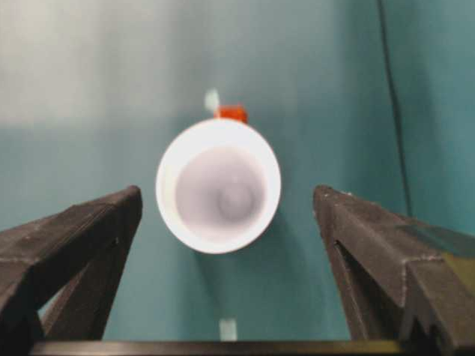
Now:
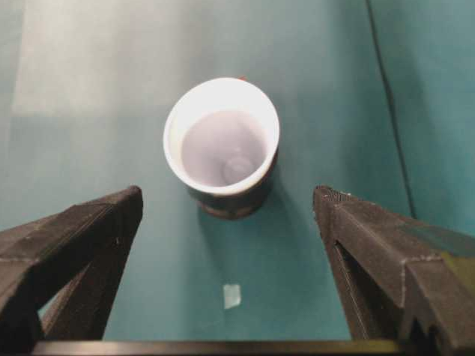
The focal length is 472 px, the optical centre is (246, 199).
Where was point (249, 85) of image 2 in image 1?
[248, 130]
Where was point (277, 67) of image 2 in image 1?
[277, 77]
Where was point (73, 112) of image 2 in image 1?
[57, 129]
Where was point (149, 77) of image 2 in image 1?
[138, 88]
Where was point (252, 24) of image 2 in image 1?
[250, 25]
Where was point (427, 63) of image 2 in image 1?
[439, 73]
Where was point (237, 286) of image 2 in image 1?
[233, 323]
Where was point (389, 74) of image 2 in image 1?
[397, 86]
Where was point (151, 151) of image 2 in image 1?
[142, 174]
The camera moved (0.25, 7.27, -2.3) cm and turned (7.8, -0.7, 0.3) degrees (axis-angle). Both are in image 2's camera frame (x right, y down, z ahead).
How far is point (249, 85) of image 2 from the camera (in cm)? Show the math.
In image 1: (248, 130)
Lens distortion: small
Corrected for the turn = (248, 130) rotated by (-7.8, 0.7, -0.3) degrees = (254, 195)
Shift in y = 195 − 85 = 110 px
Pixels from centre = 195 − 199 = -4 px
Depth = (focal length × move down − pixels from centre × move ahead) / shift = (472 × 7.27 − (-4) × (-2.3)) / 110 = (3431.44 − 9.2) / 110 = 3422.24 / 110 = 31.1 cm
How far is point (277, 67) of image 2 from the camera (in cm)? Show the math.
In image 1: (277, 77)
Lens distortion: small
Corrected for the turn = (277, 77) rotated by (-7.8, 0.7, -0.3) degrees = (281, 143)
Shift in y = 143 − 67 = 76 px
Pixels from centre = 143 − 199 = -56 px
Depth = (focal length × move down − pixels from centre × move ahead) / shift = (472 × 7.27 − (-56) × (-2.3)) / 76 = (3431.44 − 128.8) / 76 = 3302.64 / 76 = 43.5 cm
